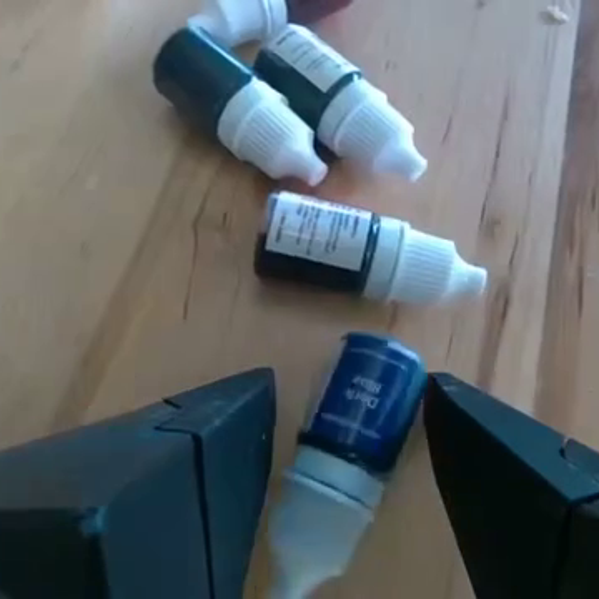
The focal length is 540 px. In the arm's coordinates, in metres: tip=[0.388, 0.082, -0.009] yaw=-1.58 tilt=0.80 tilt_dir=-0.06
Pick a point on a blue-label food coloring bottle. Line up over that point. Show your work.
Blue-label food coloring bottle: pixel (365, 400)
Going straight down, the gripper lands at: (355, 390)
Gap right in the image ≈ 0.000 m
Gap up in the image ≈ -0.005 m
Image right, in the arm's axes = (cos(yaw), sin(yaw)) = (cos(-1.58), sin(-1.58)) = (-0.009, -1.000)
Image up, in the arm's axes = (-sin(yaw), cos(yaw)) = (1.000, -0.009)
Move = gap right · image right + gap up · image up = 0.000 · (-0.009, -1.000) + (-0.005) · (1.000, -0.009) = (-0.005, 0.000) m
Goal = tip + move = (0.388, 0.082) + (-0.005, 0.000) = (0.383, 0.082) m
Distance to move = √((-0.005)² + 0.000²) = 0.005 m
Lined up before the move (within 0.02 m)? 0.005 < 0.02, so yes
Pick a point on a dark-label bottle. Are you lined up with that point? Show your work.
Dark-label bottle: pixel (345, 245)
Going straight down, the gripper lands at: (355, 390)
Gap right in the image ≈ -0.003 m
Gap up in the image ≈ 0.025 m
Image right, in the arm's axes = (cos(yaw), sin(yaw)) = (cos(-1.58), sin(-1.58)) = (-0.009, -1.000)
Image up, in the arm's axes = (-sin(yaw), cos(yaw)) = (1.000, -0.009)
Move = gap right · image right + gap up · image up = -0.003 · (-0.009, -1.000) + 0.025 · (1.000, -0.009) = (0.025, 0.003) m
Goal = tip + move = (0.388, 0.082) + (0.025, 0.003) = (0.413, 0.085) m
Distance to move = √(0.025² + 0.003²) = 0.025 m
Lined up (within 0.02 m)? 0.025 ≥ 0.02, so no
